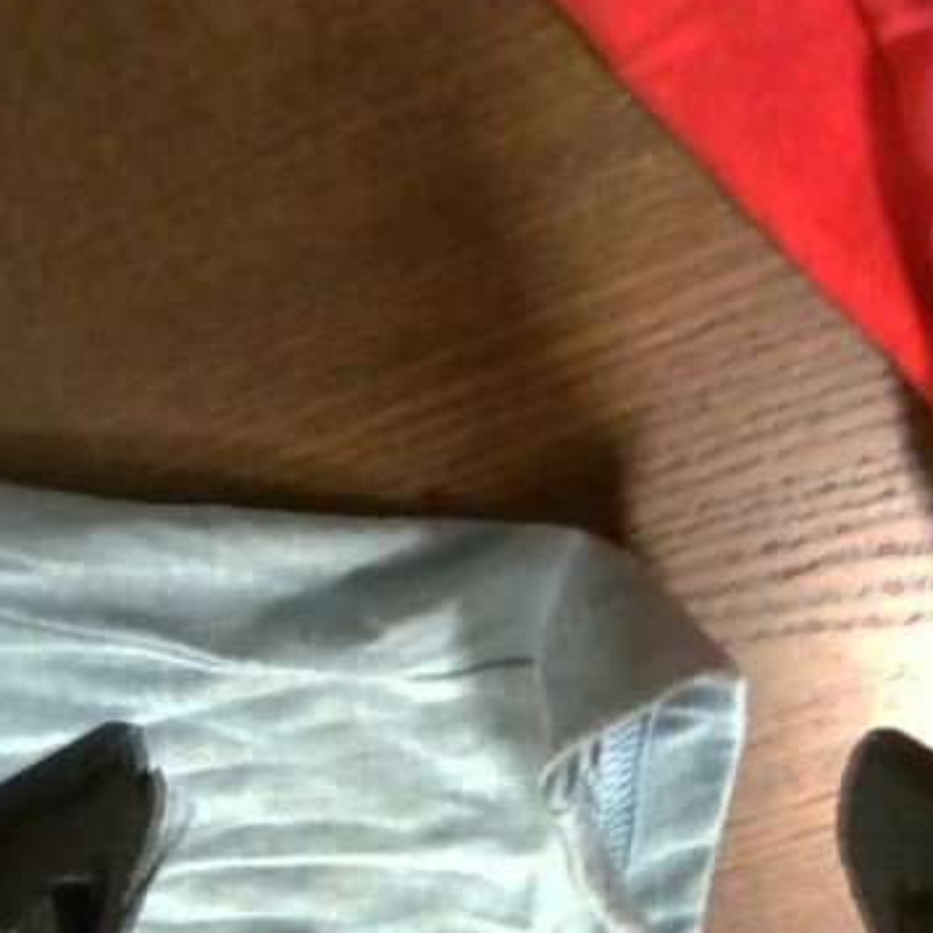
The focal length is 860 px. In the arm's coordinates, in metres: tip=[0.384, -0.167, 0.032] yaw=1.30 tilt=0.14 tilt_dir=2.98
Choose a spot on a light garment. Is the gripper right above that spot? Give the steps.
Light garment: pixel (432, 697)
Where the gripper would land: (501, 610)
Offset right in the image ~ -0.011 m
Offset up in the image ~ -0.017 m
Image right, in the arm's axes = (cos(yaw), sin(yaw)) = (cos(1.30), sin(1.30)) = (0.267, 0.964)
Image up, in the arm's axes = (-sin(yaw), cos(yaw)) = (-0.964, 0.267)
Move = offset right * image right + offset up * image up = -0.011 * (0.267, 0.964) + (-0.017) * (-0.964, 0.267) = (0.013, -0.015) m
Goal = tip + move = (0.384, -0.167) + (0.013, -0.015) = (0.397, -0.182) m
Length of the move = sqrt(0.013**2 + (-0.015)**2) = 0.01985 m
Lined up (within 0.02 m)? 0.01985 < 0.02, so yes
